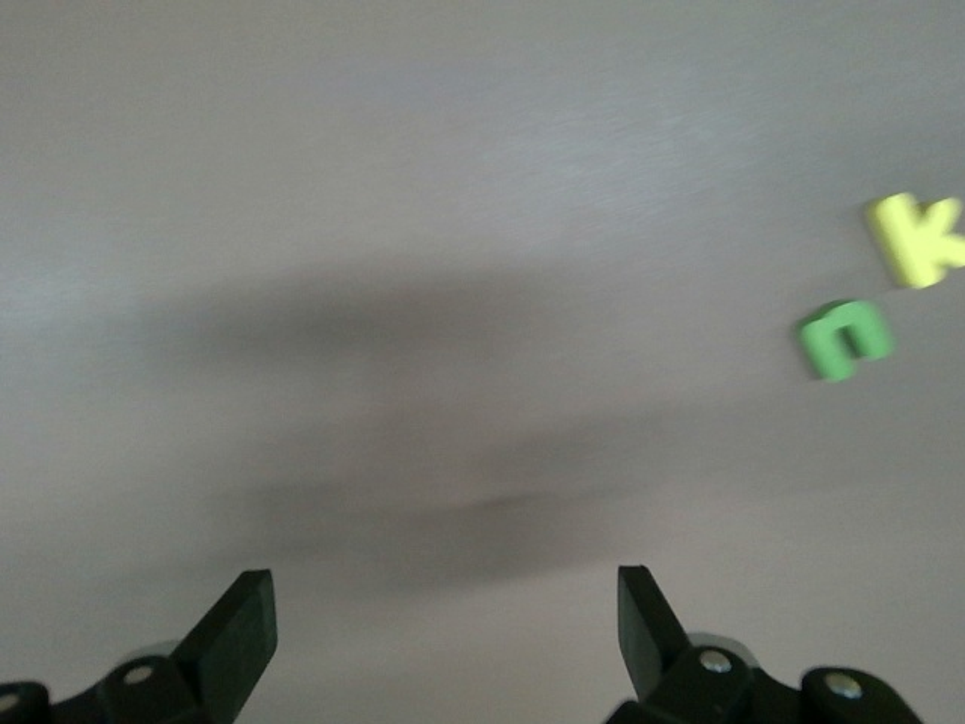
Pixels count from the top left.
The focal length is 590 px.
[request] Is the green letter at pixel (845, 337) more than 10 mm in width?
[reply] Yes.
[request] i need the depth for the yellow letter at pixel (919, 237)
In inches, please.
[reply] 7.7 in.
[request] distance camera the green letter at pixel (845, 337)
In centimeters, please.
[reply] 20.3 cm.
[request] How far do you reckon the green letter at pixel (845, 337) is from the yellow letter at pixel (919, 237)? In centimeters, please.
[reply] 4.0 cm.
